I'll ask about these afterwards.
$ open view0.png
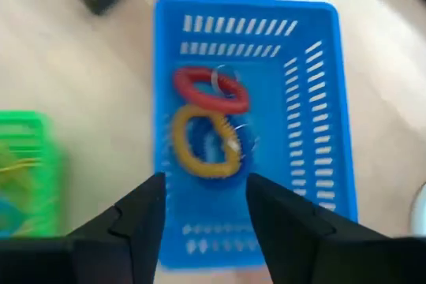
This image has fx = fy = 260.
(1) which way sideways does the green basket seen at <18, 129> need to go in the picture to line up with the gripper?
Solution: Right.
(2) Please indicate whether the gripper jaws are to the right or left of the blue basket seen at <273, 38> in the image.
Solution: Left.
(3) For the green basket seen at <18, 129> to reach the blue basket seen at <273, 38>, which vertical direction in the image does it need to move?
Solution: Up.
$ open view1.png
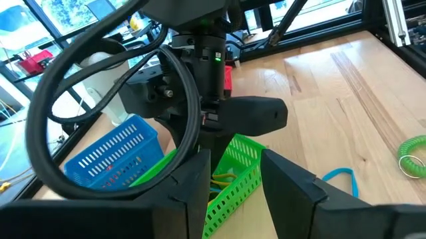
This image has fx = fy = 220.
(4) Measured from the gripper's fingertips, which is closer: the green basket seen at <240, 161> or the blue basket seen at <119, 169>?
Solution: The green basket.
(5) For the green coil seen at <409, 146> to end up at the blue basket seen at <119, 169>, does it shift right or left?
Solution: Left.
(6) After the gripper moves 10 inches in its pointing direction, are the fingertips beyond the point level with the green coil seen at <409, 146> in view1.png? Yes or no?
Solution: Yes.
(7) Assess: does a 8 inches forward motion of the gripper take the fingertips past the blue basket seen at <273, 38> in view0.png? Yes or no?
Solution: Yes.
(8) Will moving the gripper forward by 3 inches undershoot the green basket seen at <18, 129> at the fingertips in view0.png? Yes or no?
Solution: No.
